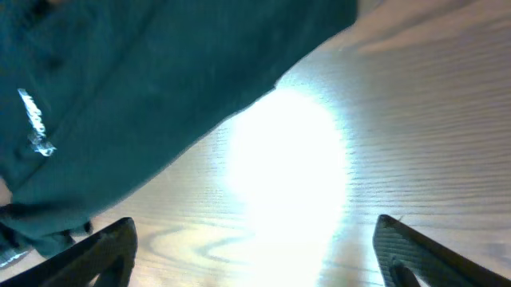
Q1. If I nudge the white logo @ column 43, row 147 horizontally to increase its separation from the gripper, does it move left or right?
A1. left

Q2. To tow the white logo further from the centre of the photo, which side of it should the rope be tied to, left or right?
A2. left

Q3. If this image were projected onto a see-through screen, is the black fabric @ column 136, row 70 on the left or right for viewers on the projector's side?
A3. left

